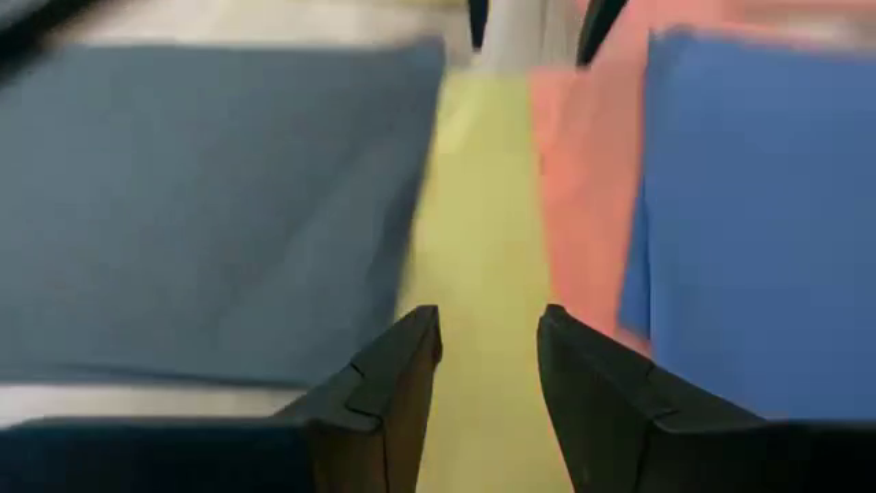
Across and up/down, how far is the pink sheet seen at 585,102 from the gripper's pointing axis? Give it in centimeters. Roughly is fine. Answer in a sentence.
Aligning the claw with the pink sheet seen at 585,102 in the gripper's own frame takes 7 centimeters to the right and 5 centimeters up.
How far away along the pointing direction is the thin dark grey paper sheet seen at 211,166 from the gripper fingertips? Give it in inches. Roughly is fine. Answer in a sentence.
The gripper's remaining advance to be level with the thin dark grey paper sheet seen at 211,166 is 5 inches.
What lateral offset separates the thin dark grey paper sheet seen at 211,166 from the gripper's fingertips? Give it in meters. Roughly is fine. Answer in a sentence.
Measured sideways from the fingers, the position of the thin dark grey paper sheet seen at 211,166 is 0.13 meters to the left.
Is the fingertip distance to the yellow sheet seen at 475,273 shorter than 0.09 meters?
yep
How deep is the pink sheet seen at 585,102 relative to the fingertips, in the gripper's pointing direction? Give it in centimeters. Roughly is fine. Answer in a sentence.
In the gripper's forward direction, the gap from the tips to the pink sheet seen at 585,102 measures 16 centimeters.
